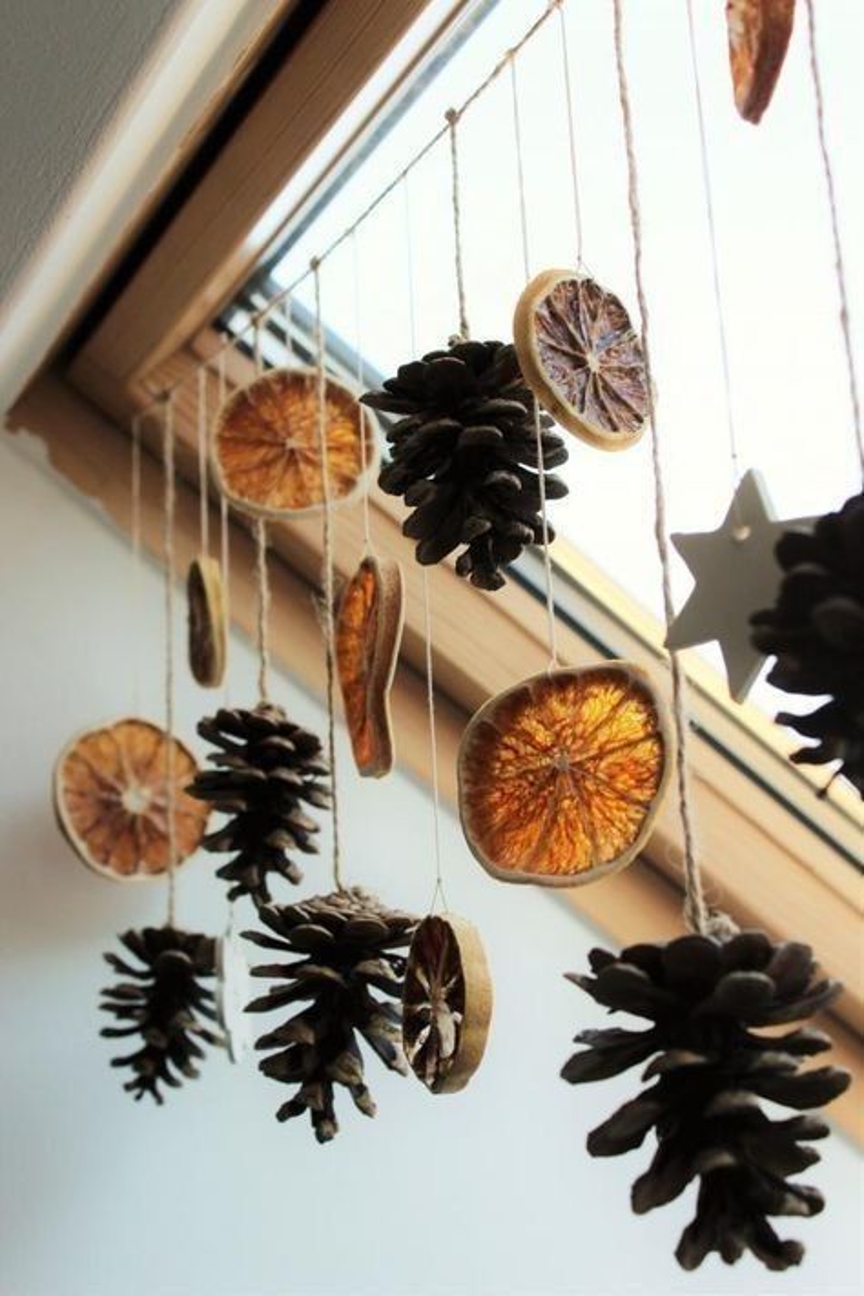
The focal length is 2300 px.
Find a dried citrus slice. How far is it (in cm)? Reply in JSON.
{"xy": [564, 775], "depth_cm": 63.9}
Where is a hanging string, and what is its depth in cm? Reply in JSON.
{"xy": [329, 567], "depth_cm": 79.1}
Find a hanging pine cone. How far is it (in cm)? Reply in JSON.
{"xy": [715, 1081], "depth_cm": 55.2}
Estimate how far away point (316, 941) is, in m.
0.71
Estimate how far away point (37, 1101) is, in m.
0.99
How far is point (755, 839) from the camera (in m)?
0.98
